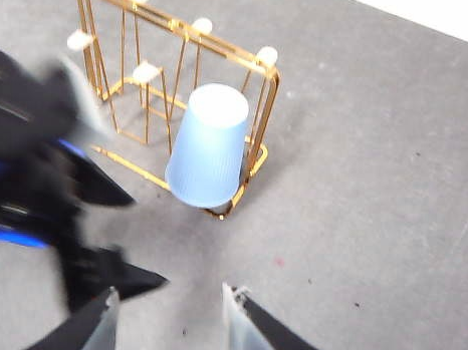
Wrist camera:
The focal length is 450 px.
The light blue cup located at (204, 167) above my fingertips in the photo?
Yes.

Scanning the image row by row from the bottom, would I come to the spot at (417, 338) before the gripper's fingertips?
Yes.

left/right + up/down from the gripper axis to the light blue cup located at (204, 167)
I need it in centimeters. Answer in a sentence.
The sideways and vertical offset from the gripper's axis to the light blue cup located at (204, 167) is 2.5 centimeters to the right and 4.6 centimeters down.

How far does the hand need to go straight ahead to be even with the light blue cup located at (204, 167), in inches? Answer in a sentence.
Along where the gripper points, the separation between its tips and the light blue cup located at (204, 167) is 12.2 inches.

